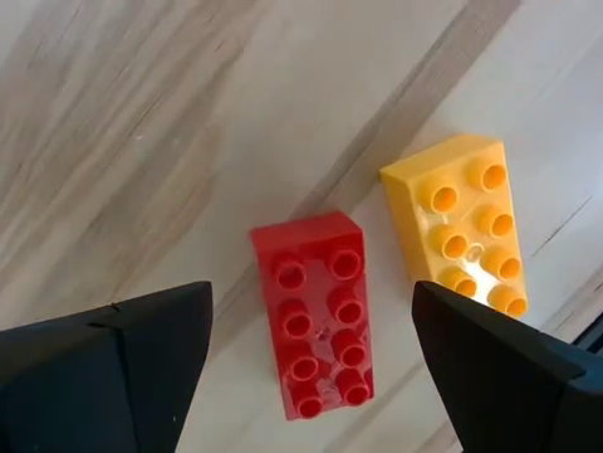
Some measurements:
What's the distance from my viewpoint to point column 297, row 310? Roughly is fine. 13 cm
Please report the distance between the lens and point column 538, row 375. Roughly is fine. 6 cm
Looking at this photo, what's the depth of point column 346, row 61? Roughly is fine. 13 cm
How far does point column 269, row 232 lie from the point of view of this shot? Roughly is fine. 14 cm
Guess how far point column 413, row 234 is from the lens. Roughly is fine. 14 cm
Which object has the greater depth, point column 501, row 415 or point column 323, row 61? point column 323, row 61
